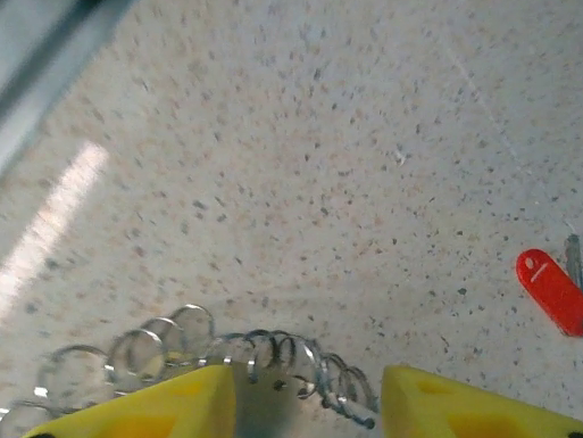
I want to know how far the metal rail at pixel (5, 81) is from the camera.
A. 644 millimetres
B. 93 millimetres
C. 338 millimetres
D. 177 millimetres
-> D.
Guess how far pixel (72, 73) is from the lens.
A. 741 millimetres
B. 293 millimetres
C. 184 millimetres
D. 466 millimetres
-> C.
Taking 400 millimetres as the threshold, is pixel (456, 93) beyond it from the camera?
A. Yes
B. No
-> B.
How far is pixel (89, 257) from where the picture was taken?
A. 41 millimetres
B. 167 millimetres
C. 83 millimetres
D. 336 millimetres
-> B.
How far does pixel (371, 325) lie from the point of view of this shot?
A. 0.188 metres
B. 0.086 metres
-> A.
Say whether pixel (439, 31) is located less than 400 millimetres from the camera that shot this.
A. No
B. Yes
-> B.
